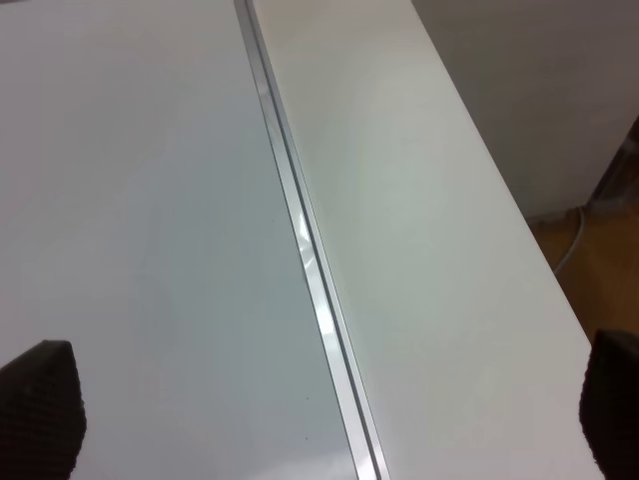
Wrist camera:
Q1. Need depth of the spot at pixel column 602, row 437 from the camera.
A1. The estimated depth of the spot at pixel column 602, row 437 from the camera is 12 cm.

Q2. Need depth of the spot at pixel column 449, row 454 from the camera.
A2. The estimated depth of the spot at pixel column 449, row 454 from the camera is 34 cm.

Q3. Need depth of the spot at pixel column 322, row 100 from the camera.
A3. The estimated depth of the spot at pixel column 322, row 100 from the camera is 52 cm.

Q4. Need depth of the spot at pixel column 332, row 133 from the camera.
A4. The estimated depth of the spot at pixel column 332, row 133 from the camera is 49 cm.

